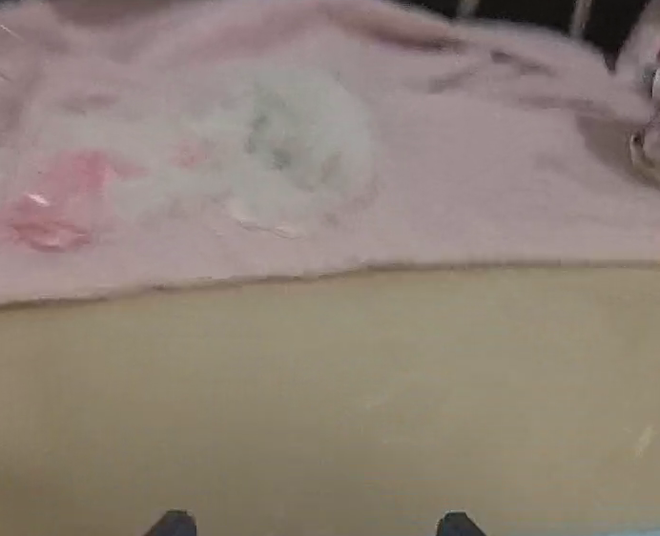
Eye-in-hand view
From the camera, how far is pixel (405, 2)? 64.2cm
From the camera, how far is pixel (277, 473)? 24.7cm
Let me know the depth of pixel (116, 230). 33.8cm
Please tell me the depth of pixel (630, 402) as seen from the camera. 30.4cm
Say the depth of pixel (523, 244). 38.3cm
Report the depth value at pixel (486, 336). 33.0cm
Need depth of pixel (358, 375) from the camera. 29.6cm
How much is the distance from pixel (277, 473) to pixel (486, 336)? 13.2cm
